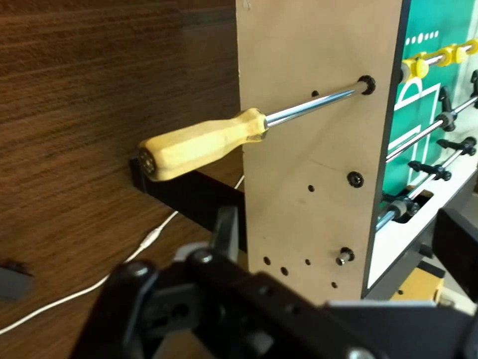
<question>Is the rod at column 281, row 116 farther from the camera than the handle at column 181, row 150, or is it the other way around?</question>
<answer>The rod.</answer>
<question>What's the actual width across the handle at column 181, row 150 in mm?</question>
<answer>35 millimetres.</answer>
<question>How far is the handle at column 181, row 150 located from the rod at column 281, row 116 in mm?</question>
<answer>133 millimetres.</answer>
